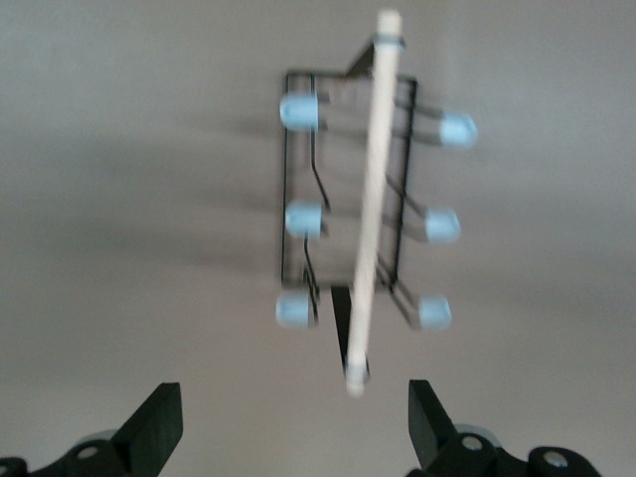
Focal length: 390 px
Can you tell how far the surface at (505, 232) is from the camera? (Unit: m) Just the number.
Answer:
0.431
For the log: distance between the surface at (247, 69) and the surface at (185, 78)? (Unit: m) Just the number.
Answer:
0.062
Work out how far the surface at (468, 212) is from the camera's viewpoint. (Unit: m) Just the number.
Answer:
0.423
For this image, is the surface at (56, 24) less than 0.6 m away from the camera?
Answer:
yes
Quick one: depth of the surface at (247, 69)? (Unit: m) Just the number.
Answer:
0.372
